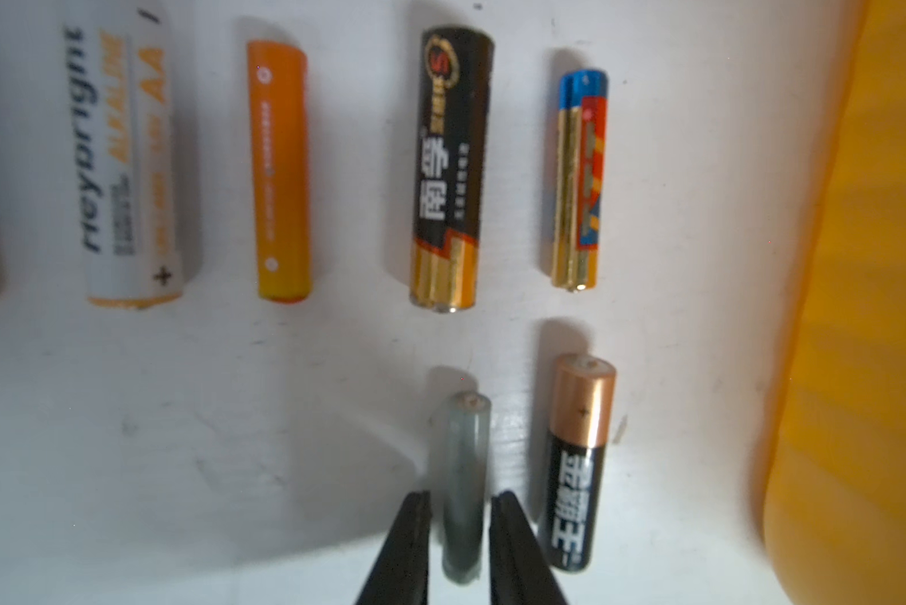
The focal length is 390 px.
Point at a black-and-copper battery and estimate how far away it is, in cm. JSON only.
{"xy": [455, 84], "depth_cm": 6.8}
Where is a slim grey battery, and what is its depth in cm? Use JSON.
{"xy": [466, 406], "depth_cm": 8.9}
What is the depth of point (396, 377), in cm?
9.0
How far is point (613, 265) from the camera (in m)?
0.09
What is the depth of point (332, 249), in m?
0.08
